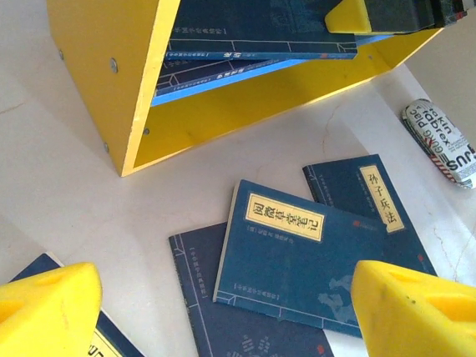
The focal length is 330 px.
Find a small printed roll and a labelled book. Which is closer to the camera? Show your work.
Small printed roll: at (446, 143), depth: about 50.5 cm
Labelled book: at (304, 249), depth: about 35.6 cm
Comparison: 35.6 < 50.5
Closer to the camera: labelled book
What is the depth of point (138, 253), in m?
0.317
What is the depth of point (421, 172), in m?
0.503
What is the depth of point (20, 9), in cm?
38.7
